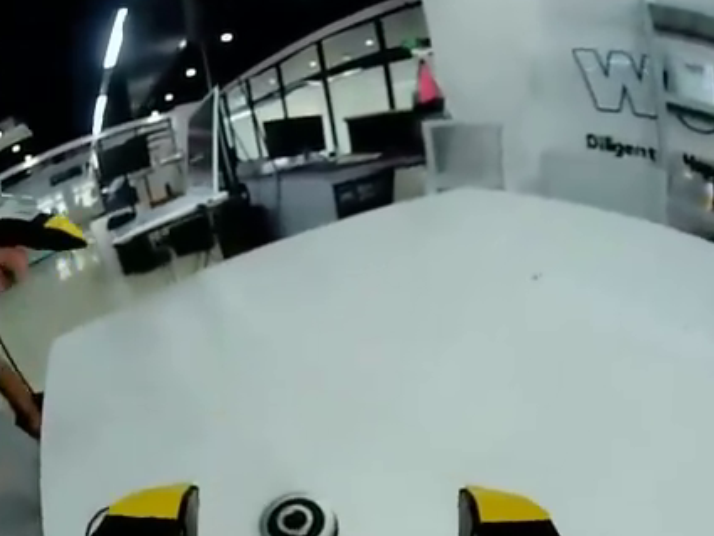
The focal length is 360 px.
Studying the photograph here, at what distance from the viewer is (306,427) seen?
236mm

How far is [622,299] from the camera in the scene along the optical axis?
0.355 m

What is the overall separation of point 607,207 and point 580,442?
1.011m

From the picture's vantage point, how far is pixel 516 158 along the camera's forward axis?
2.152m

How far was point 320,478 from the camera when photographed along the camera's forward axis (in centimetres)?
19.3

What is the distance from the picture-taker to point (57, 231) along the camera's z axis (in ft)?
0.673

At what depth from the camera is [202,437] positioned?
0.754 ft

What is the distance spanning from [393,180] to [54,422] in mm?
2327

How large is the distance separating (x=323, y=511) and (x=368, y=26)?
4119 mm

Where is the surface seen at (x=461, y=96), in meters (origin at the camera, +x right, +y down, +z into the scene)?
(0.734, -1.211, 2.209)

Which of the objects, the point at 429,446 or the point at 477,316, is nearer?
the point at 429,446

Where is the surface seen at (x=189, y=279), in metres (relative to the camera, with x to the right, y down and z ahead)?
(-0.292, 0.015, 0.572)

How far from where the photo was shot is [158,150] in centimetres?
440.1

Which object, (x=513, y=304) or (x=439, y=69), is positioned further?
(x=439, y=69)

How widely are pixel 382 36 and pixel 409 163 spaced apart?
1.903 metres

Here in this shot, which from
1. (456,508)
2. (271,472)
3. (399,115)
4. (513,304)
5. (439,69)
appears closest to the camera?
(456,508)

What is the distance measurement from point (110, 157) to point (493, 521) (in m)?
3.948

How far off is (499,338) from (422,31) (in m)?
3.545

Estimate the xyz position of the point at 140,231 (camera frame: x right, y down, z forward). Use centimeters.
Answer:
(-42.7, -8.7, 61.3)

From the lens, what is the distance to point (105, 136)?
4.281 metres

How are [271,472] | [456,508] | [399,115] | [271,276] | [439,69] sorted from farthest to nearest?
[399,115]
[439,69]
[271,276]
[271,472]
[456,508]

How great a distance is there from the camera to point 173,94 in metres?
4.702
